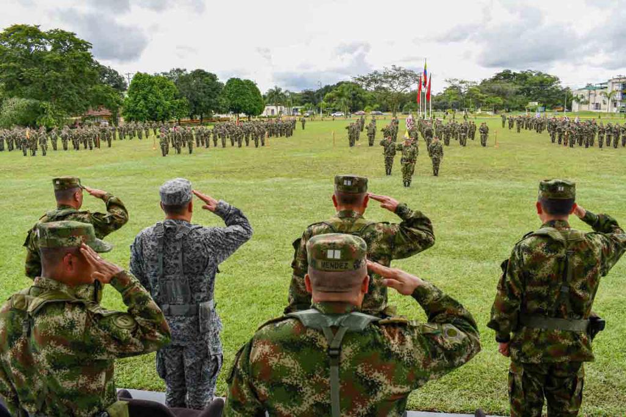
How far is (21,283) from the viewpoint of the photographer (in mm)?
6801

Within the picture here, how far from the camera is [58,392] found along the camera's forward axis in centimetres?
208

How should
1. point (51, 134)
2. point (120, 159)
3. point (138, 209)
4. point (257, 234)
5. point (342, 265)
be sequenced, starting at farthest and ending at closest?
point (51, 134) > point (120, 159) > point (138, 209) > point (257, 234) > point (342, 265)

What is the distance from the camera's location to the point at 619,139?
26.1 m

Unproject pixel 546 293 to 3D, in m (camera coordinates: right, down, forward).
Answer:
(1.34, 0.49, 2.85)

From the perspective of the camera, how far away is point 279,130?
126ft

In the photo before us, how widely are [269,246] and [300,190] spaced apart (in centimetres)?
548

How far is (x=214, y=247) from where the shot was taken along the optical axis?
10.8 ft

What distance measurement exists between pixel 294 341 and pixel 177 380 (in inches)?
77.4

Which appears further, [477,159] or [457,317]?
[477,159]

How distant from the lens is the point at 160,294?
3.21 metres

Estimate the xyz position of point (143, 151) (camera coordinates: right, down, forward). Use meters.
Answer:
(-9.37, -3.17, 27.58)

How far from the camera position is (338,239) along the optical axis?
1740mm

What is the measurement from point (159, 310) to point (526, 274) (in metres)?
2.03

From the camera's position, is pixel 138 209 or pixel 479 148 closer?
pixel 138 209

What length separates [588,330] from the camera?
2.90m

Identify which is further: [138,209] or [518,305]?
[138,209]

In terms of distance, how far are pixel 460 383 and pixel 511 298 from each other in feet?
5.08

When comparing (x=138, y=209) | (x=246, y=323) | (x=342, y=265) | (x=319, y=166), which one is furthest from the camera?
(x=319, y=166)

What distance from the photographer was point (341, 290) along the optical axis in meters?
1.70

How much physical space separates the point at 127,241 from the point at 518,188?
10087mm

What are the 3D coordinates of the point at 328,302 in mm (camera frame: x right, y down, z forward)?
(53, 324, 1706)

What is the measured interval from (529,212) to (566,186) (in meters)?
8.19
